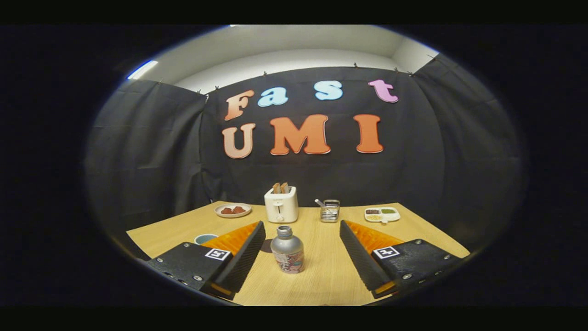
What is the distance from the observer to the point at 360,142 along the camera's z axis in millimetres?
861

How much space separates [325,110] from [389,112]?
0.44m

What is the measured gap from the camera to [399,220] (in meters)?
0.54

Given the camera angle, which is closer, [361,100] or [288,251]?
[288,251]

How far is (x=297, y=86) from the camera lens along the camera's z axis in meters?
0.89

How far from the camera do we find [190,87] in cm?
117.1

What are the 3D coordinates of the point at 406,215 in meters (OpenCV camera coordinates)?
(0.535, 0.249, 0.579)

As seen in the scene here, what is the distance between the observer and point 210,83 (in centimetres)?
110.9

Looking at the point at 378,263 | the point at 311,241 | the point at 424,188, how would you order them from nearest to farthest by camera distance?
the point at 378,263
the point at 311,241
the point at 424,188

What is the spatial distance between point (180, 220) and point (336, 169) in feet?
3.26

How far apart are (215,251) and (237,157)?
105.1 cm

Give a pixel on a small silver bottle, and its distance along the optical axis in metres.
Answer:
(287,250), 0.281 metres

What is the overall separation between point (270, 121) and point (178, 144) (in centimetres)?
73.0

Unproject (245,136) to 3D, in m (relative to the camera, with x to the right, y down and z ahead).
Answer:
(-0.380, -0.289, 1.002)

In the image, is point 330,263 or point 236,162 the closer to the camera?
point 330,263

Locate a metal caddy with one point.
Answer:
[329, 210]

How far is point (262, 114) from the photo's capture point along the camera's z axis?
0.96 meters

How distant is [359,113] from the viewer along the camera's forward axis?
83.7cm

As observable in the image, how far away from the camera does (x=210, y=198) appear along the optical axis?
1.07m

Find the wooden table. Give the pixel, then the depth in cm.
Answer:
(321, 280), 26.4 cm

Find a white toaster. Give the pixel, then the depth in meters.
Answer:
(281,205), 0.640 meters

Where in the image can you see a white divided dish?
(381, 214)

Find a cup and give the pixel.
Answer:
[206, 238]
